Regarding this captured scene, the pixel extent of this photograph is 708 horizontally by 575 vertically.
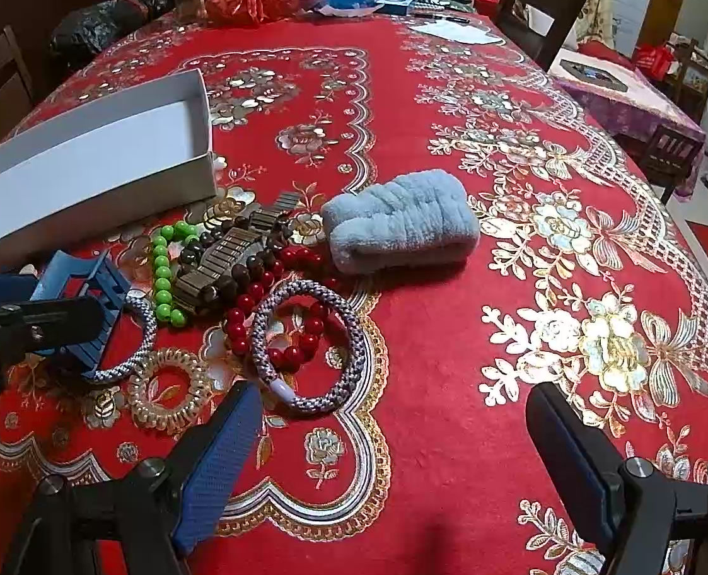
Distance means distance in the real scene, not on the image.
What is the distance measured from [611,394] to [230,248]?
22.1 cm

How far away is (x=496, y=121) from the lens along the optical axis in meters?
0.351

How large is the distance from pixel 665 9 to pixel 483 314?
362.6 centimetres

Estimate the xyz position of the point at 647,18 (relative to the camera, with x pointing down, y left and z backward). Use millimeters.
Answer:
(-2184, -2283, -1866)

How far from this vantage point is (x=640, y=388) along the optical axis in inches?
6.63

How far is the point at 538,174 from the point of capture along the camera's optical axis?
0.291m

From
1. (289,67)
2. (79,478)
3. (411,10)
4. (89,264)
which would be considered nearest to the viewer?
(79,478)

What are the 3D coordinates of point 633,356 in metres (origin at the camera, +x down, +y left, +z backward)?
(0.041, -0.162, -0.182)

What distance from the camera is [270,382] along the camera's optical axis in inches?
6.43

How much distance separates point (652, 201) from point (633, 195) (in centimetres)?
2.5

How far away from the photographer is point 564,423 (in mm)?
85

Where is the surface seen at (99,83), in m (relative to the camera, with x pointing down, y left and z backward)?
(-0.319, 0.414, -0.458)

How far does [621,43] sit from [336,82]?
3241 mm

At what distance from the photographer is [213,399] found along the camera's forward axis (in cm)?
16.8

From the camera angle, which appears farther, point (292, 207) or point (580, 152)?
point (580, 152)

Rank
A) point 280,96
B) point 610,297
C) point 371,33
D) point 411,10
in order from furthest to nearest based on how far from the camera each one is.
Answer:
point 411,10 > point 371,33 > point 280,96 > point 610,297

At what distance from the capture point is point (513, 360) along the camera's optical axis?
182mm

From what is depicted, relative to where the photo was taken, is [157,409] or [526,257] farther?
[526,257]

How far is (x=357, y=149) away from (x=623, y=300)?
229 mm

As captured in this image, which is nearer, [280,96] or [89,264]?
[89,264]

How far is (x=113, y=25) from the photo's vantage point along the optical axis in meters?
0.702

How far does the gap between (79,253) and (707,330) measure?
450mm

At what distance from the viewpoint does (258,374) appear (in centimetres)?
16.6
